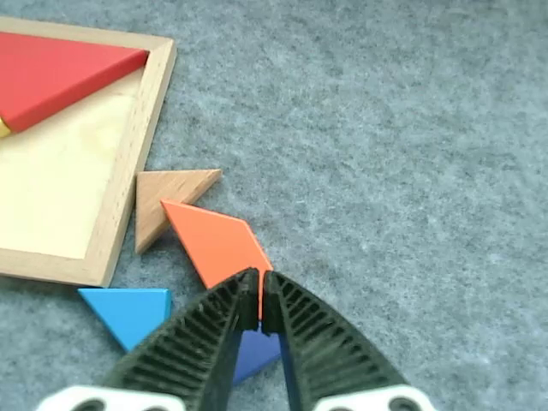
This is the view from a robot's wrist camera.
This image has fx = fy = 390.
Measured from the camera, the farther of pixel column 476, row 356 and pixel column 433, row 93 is pixel column 433, row 93.
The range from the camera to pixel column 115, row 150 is 173 millimetres.
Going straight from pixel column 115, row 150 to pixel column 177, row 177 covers 35 millimetres.
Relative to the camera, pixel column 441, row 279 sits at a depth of 162 millimetres.
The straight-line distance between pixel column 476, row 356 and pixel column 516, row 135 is 108 millimetres.
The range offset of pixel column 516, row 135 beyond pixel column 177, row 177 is 28 millimetres.
